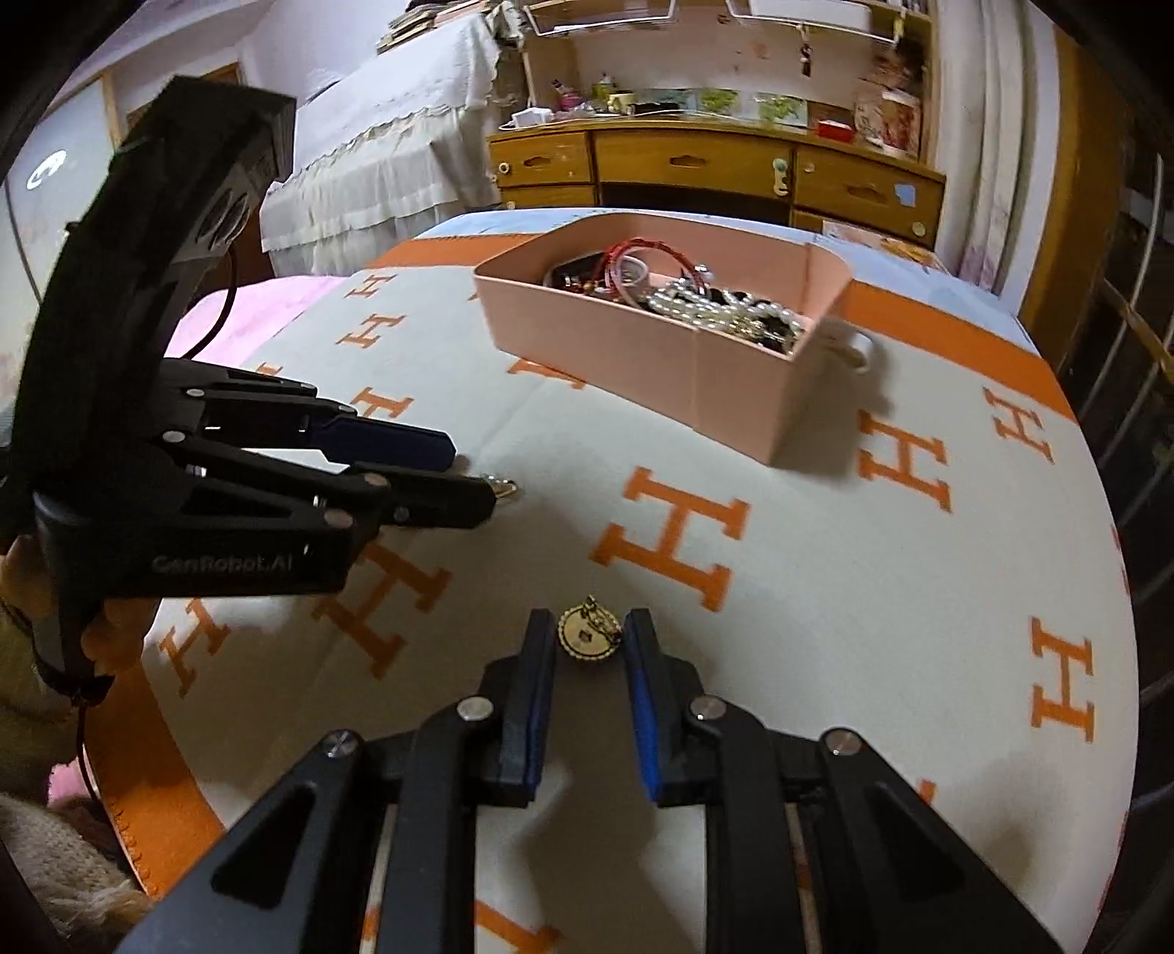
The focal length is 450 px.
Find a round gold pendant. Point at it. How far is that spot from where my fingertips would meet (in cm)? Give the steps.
Where the fingertips would meet: pixel (592, 629), depth ≈ 12.9 cm
Round gold pendant: pixel (588, 630), depth ≈ 12.5 cm
Ahead = object depth - fingertip depth = 12.5 - 12.9 = -0.4 cm
Right of the fingertips ≈ -0.1 cm
Down from the fingertips ≈ -0.1 cm
Straight-line distance = sqrt(ahead^2 + right^2 + down^2) = sqrt((-0.4)^2 + (-0.1)^2 + (-0.1)^2) = 0.4 cm
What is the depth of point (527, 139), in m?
0.91
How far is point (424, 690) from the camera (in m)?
0.12
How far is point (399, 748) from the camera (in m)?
0.07
